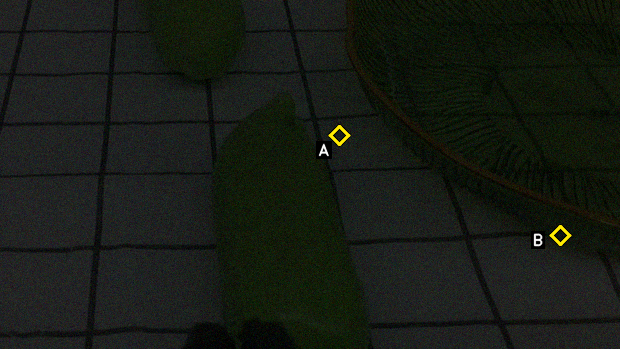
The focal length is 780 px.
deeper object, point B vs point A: point A
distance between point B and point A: 10.5 centimeters
